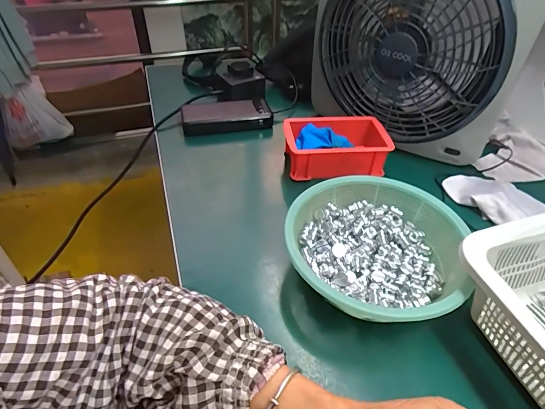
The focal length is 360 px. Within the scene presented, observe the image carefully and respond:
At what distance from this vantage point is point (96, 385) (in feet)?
0.913

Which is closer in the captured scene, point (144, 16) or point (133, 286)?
point (133, 286)

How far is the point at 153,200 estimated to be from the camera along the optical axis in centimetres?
194.0

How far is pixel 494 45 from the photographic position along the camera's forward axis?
454mm

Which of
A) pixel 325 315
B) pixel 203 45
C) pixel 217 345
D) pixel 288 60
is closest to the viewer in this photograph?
pixel 217 345

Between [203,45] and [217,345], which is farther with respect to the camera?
[203,45]

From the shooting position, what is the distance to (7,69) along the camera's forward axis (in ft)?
4.829

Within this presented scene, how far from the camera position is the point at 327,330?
1.248 ft

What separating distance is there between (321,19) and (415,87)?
0.609ft

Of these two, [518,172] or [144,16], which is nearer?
[518,172]

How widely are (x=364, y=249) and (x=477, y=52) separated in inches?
12.02

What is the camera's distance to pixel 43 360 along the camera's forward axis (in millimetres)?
248

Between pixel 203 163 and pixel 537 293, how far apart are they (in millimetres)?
524

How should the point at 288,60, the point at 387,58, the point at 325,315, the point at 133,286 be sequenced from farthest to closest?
1. the point at 288,60
2. the point at 387,58
3. the point at 325,315
4. the point at 133,286

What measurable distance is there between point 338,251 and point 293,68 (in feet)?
1.757

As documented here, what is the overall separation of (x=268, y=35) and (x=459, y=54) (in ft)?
5.091

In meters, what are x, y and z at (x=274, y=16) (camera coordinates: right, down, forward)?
(0.008, -0.895, 1.714)

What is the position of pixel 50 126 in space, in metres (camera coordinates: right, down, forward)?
(-1.010, -0.357, 1.636)

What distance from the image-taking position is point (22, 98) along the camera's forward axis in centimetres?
156.5

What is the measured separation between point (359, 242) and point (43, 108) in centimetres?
173.6

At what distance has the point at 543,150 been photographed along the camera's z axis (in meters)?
0.581

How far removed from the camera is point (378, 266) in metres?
0.397

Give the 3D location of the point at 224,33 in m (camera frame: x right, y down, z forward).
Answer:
(-0.233, -0.830, 1.745)
